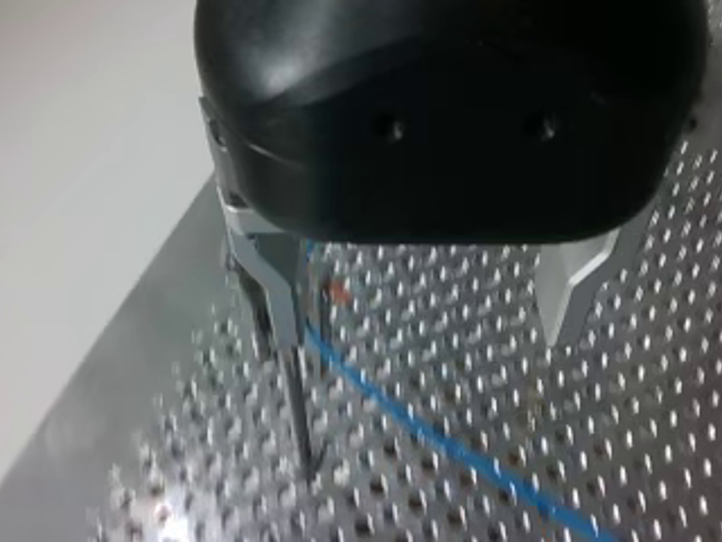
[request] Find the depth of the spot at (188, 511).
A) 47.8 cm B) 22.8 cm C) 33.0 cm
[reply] C) 33.0 cm
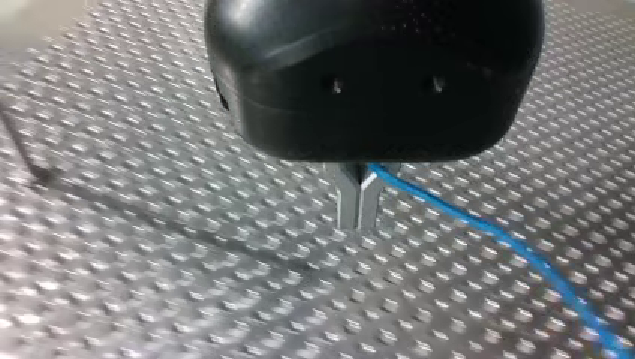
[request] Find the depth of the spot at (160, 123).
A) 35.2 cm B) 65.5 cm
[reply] A) 35.2 cm
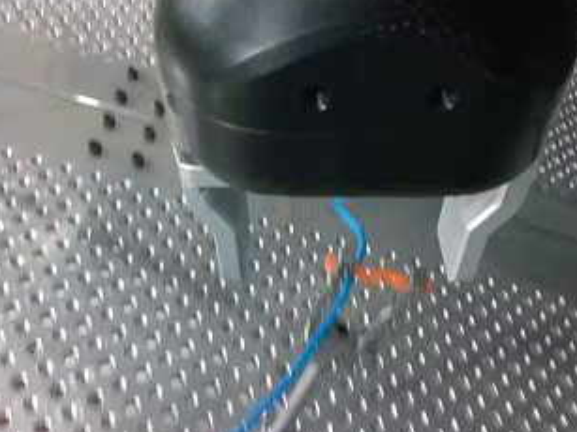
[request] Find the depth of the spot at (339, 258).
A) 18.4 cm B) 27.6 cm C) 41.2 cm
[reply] C) 41.2 cm
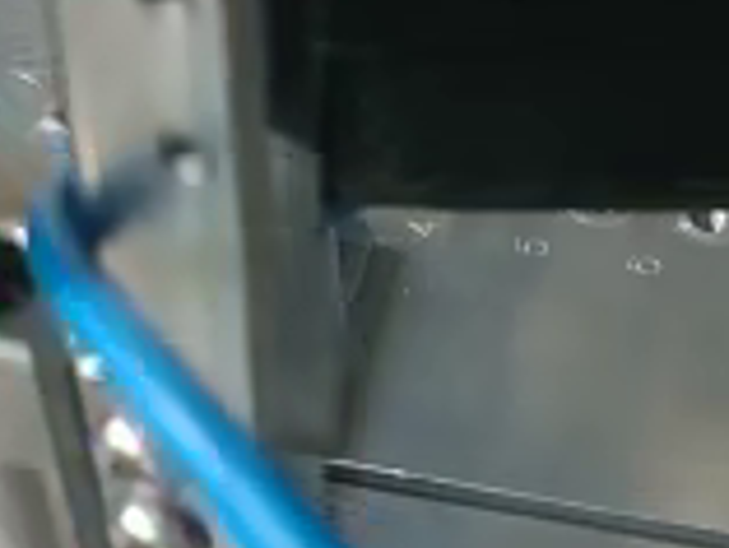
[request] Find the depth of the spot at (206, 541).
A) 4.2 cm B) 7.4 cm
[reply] B) 7.4 cm
